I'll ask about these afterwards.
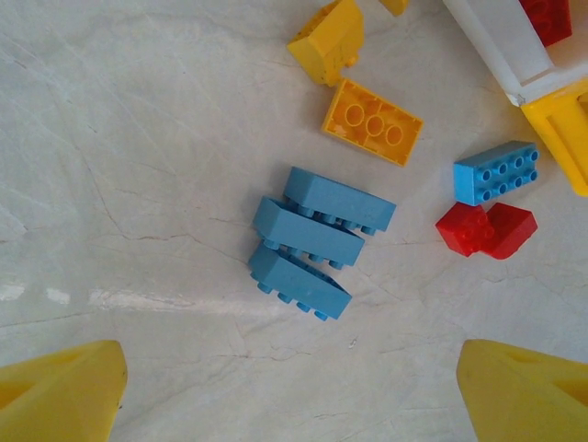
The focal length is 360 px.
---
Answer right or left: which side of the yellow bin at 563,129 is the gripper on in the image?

left

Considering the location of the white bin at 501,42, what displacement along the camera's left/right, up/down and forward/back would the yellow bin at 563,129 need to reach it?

0.067 meters left / 0.041 meters up / 0.039 meters back

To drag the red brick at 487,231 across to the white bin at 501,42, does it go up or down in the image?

up

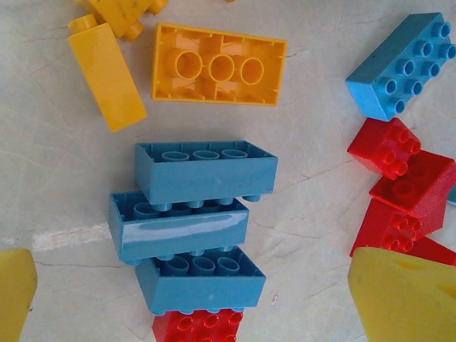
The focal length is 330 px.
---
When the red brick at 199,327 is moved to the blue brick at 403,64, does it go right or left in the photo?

right

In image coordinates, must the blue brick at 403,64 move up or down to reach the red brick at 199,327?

down

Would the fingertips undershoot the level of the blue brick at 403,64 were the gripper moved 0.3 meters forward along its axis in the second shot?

no

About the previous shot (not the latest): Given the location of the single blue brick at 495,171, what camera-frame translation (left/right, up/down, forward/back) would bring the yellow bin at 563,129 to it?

0.038 meters left / 0.027 meters down / 0.018 meters forward

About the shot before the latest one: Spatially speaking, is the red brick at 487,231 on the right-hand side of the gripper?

yes

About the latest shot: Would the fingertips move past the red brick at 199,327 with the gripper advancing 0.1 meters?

yes

